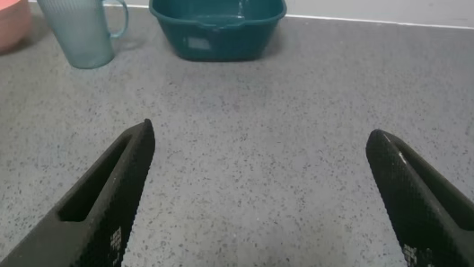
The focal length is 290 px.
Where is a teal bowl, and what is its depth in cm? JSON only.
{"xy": [218, 18], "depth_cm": 56.9}
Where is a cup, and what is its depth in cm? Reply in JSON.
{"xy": [71, 2], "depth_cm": 37.5}
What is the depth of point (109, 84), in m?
0.430
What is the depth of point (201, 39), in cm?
42.9
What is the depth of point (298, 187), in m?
0.319
